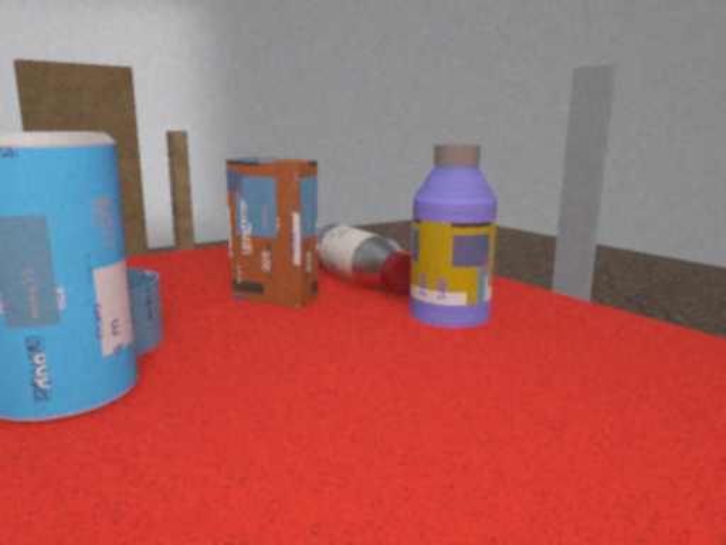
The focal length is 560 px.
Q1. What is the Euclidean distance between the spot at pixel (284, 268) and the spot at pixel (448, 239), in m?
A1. 0.120

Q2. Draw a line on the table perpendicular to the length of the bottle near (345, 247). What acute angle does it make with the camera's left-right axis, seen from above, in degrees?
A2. 31

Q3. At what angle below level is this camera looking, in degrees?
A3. 14

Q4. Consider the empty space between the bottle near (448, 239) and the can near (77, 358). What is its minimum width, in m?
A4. 0.179

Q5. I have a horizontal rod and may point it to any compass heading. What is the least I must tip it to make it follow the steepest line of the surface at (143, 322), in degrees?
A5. 89

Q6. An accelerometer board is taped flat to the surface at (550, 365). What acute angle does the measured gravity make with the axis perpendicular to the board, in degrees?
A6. 0

